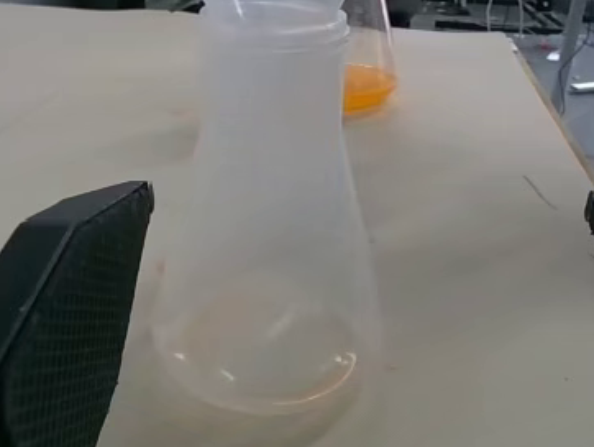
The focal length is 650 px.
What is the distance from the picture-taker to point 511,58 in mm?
565

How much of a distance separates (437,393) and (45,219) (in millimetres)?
162

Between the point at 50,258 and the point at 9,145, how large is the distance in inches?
13.48

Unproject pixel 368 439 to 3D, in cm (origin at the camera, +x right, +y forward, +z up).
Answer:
(2.1, 19.5, -6.3)

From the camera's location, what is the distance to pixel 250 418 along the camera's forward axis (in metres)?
0.200

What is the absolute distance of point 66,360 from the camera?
7.1 centimetres

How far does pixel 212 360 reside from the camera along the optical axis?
218mm

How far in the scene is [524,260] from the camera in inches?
11.19

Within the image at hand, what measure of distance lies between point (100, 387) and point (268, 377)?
0.139 meters

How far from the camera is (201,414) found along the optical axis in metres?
0.200

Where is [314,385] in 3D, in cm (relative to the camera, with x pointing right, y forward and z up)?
(0.6, 21.2, -5.1)

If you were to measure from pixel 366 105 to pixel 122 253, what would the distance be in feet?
1.181

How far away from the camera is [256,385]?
0.211 meters

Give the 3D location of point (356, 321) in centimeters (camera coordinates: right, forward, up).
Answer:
(2.2, 23.7, -3.5)

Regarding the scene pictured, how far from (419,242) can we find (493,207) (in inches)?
2.29

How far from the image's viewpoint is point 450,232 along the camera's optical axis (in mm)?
305

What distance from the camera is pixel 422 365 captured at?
222 mm
